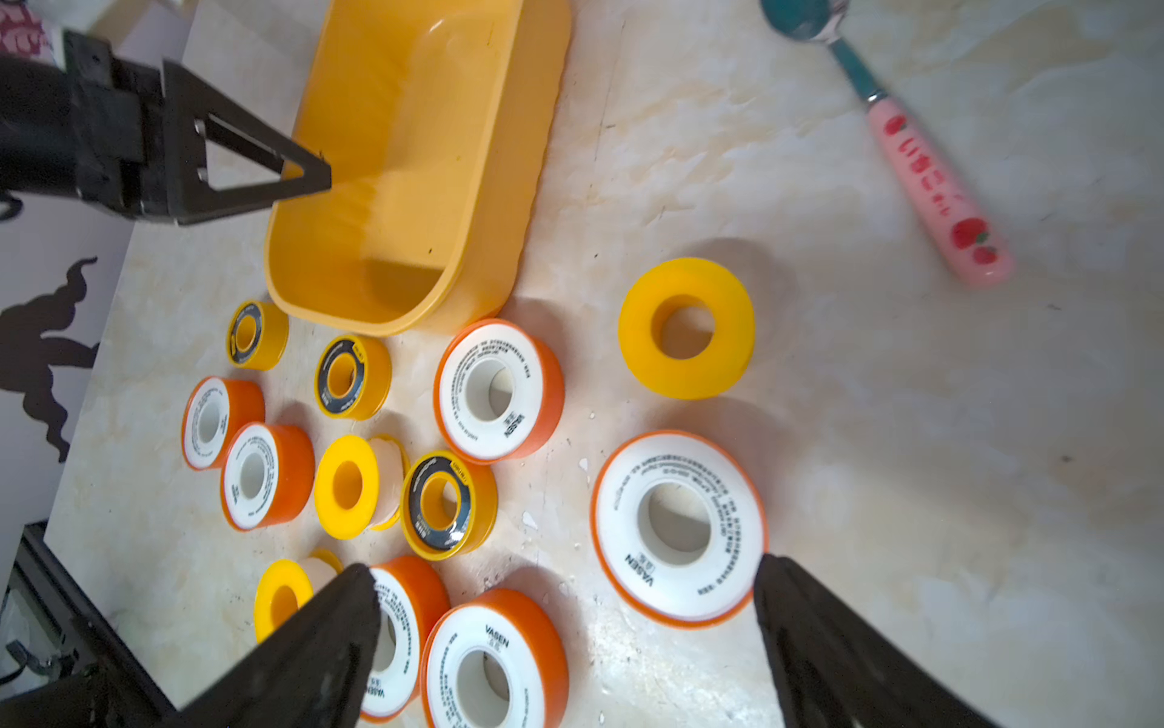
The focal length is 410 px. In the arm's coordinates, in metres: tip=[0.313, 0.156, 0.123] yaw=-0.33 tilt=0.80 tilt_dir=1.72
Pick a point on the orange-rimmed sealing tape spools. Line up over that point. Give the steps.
Orange-rimmed sealing tape spools: pixel (678, 530)
Where the gripper would land: (672, 520)
Error right in the image ~ 0.001 m
Error up in the image ~ -0.004 m
Image right, in the arm's axes = (cos(yaw), sin(yaw)) = (cos(-0.33), sin(-0.33)) = (0.946, -0.324)
Image up, in the arm's axes = (-sin(yaw), cos(yaw)) = (0.324, 0.946)
Move = error right * image right + error up * image up = 0.001 * (0.946, -0.324) + (-0.004) * (0.324, 0.946) = (0.000, -0.004) m
Goal = tip + move = (0.313, 0.156) + (0.000, -0.004) = (0.313, 0.152) m
Distance to move = sqrt(0.000**2 + (-0.004)**2) = 0.004 m
Lined up before the move (within 0.02 m)? 0.004 < 0.02, so yes
